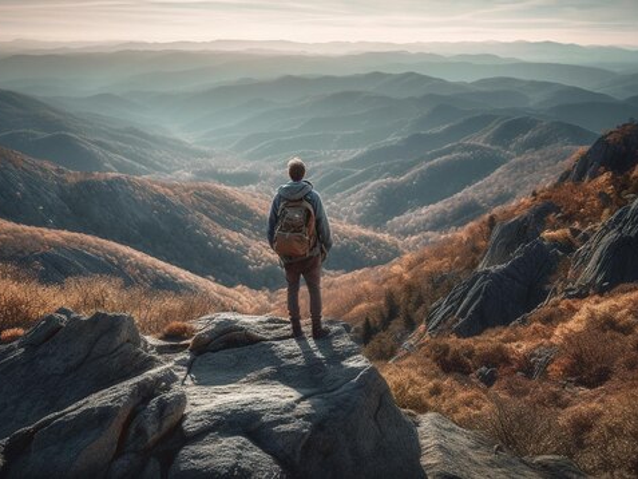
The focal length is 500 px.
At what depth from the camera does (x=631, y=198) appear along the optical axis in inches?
912

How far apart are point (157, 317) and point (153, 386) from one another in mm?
8939

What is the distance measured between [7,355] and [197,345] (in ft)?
9.79

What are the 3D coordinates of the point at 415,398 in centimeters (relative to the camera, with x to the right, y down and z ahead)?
(190, 313, 998)

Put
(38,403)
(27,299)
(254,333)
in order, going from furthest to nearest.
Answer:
(27,299) > (254,333) > (38,403)

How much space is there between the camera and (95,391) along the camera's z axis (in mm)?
7173

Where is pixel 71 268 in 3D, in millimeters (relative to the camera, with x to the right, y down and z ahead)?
(-25055, 2921, 50796)

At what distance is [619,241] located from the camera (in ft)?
58.1

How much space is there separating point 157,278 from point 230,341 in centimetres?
5422

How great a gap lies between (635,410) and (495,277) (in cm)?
1212

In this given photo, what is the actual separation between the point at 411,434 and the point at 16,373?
5892 mm

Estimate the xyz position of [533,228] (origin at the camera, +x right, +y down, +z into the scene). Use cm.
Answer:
(1068, -56, 2533)

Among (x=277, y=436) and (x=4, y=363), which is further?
(x=4, y=363)

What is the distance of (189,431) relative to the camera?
5.93m

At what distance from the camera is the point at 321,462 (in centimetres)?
585

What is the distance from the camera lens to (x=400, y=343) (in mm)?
22654

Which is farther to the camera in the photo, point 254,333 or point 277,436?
point 254,333

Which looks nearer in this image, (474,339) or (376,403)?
(376,403)

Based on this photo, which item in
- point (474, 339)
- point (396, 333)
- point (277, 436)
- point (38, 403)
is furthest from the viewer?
point (396, 333)

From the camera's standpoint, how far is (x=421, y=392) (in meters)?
10.7

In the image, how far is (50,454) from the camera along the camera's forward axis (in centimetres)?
550

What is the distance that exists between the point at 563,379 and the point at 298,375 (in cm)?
830

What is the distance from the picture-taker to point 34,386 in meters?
7.36
